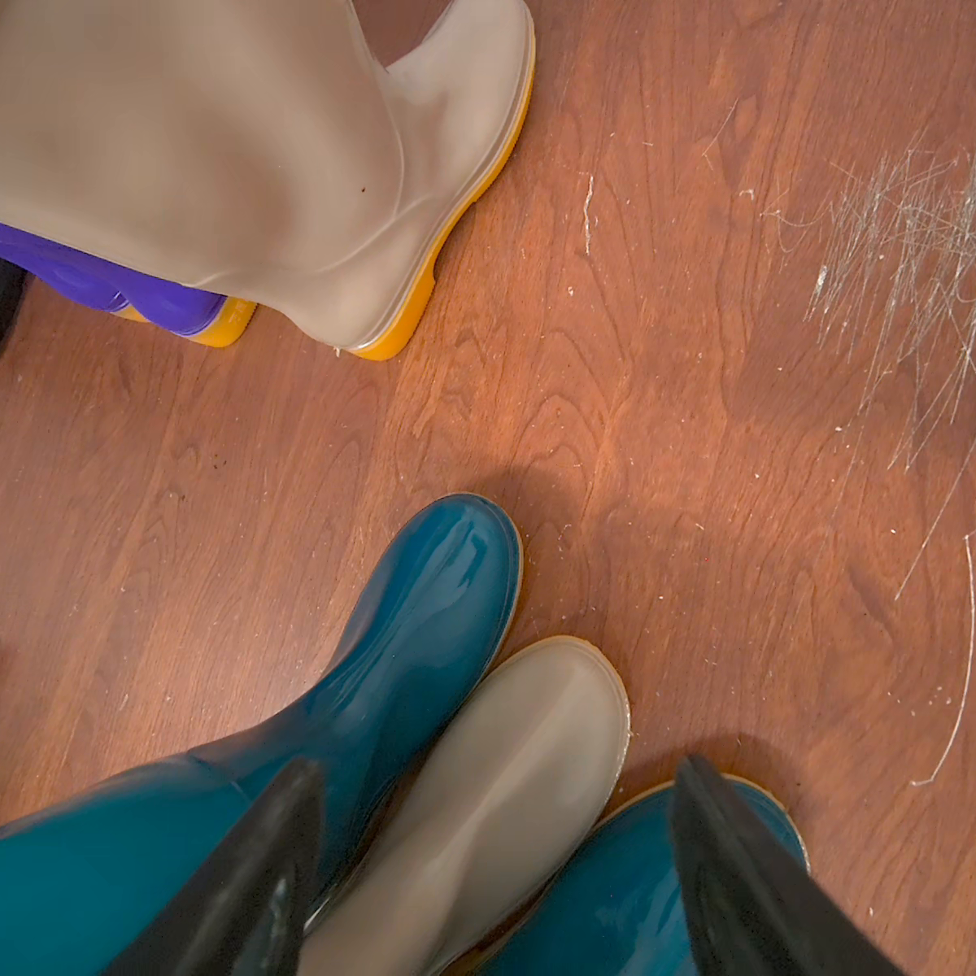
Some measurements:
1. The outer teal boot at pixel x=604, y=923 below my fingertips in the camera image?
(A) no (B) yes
(B)
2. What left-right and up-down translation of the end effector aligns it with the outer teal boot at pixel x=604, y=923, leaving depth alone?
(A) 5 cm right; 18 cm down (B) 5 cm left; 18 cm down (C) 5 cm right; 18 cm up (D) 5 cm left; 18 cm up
(A)
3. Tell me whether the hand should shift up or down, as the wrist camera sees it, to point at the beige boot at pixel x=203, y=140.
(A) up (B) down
(A)
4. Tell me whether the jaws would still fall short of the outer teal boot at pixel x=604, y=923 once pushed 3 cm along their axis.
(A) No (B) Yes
(B)
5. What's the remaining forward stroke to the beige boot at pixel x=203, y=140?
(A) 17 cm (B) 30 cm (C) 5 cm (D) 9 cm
(A)
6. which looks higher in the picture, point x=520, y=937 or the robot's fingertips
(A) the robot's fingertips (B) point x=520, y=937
(A)
